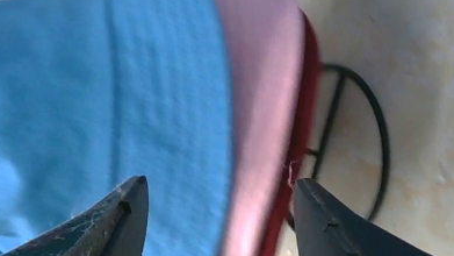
Prompt: Toward the pink hat at 258,9, does the blue hat at 51,97 need to move up or down in the image?
Response: Up.

Prompt: Would you say my fingertips are to the left of the blue hat at 51,97?
Response: No.

Prompt: which direction does the pink hat at 258,9 need to be dragged to reach the blue hat at 51,97, right or left?
Response: Left.

